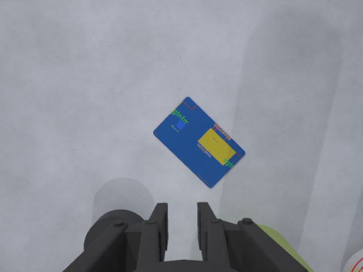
Question: How far does the point at [106, 141] lie from the point of view of this shot? I need it in inches.
Answer: The point at [106, 141] sits about 10.1 inches away.

Question: In this picture, how far from the camera is the card at [199, 142]? I need it in inches.
Answer: Maybe 10.1 inches.

Question: what is distance of the point at [310, 228] to the camera
I need it in inches.
Answer: Close to 10.3 inches.

Question: How far does the card at [199, 142] sit from the point at [173, 241]? I need it in inches.
Answer: ~4.3 inches

Question: What's the range from the camera to the point at [140, 209]? I need it in inches.
Answer: Depth: 10.3 inches.

Question: How far does the point at [3, 220] lie from the point of view of this shot? I need it in inches.
Answer: The depth is 10.3 inches.

